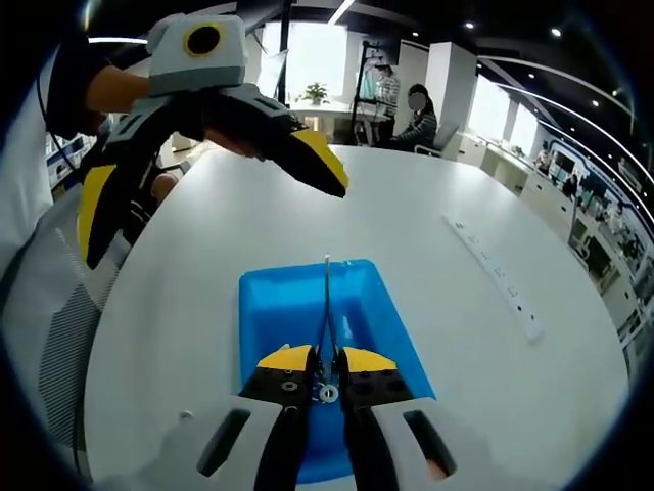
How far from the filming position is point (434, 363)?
174mm

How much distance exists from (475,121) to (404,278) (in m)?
4.896

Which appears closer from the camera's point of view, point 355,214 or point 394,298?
point 394,298

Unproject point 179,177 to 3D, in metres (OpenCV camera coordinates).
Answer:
(-0.726, -0.354, 0.822)

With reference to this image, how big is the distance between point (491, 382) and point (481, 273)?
6.94 inches

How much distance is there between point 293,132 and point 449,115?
423.4 cm

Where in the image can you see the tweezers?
(327, 297)

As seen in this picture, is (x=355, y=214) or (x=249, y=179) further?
(x=249, y=179)

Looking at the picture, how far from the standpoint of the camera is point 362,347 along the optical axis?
0.605ft

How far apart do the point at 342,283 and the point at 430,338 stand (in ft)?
0.367

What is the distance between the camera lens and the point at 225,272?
0.238 m

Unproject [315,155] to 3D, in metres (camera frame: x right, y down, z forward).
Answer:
(-0.008, -0.053, 0.113)

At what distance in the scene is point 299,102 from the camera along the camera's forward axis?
244.3cm

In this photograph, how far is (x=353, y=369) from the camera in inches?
3.29

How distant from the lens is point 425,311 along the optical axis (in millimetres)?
222

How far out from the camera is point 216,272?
0.237 m

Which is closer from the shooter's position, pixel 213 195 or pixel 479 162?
pixel 213 195

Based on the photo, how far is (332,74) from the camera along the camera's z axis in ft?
9.274
